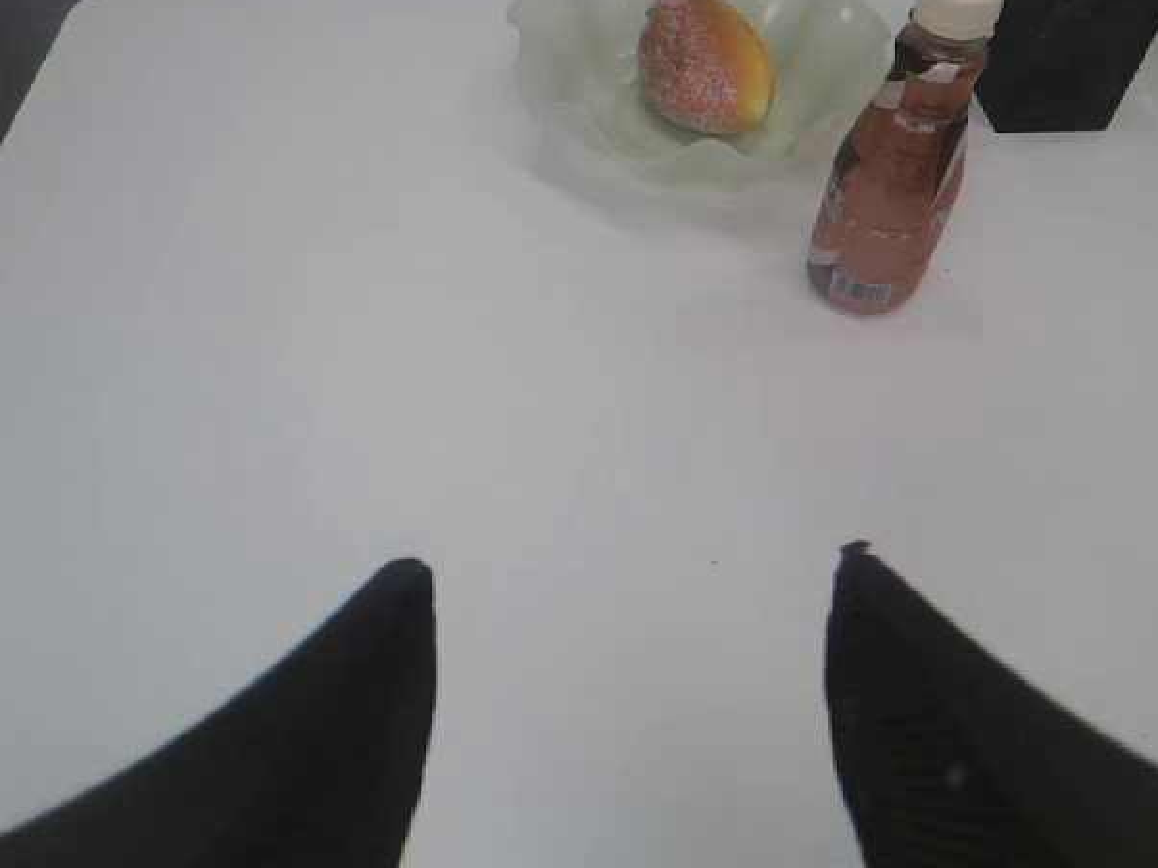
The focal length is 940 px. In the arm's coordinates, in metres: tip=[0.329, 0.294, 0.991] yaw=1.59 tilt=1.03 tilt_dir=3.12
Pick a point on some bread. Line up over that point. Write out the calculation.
Bread: at (705, 60)
Going straight down, the gripper lands: below the image
Gap right in the image: about 0.056 m
Gap up in the image: about 0.393 m
Image right, in the arm's axes = (cos(yaw), sin(yaw)) = (cos(1.59), sin(1.59)) = (-0.019, 1.000)
Image up, in the arm's axes = (-sin(yaw), cos(yaw)) = (-1.000, -0.019)
Move = gap right * image right + gap up * image up = 0.056 * (-0.019, 1.000) + 0.393 * (-1.000, -0.019) = (-0.394, 0.049) m
Goal = tip + move = (0.329, 0.294) + (-0.394, 0.049) = (-0.065, 0.343) m
Distance to move = sqrt((-0.394)^2 + 0.049^2) = 0.397 m
Lined up already (within 0.02 m)? 0.397 >= 0.02, so no
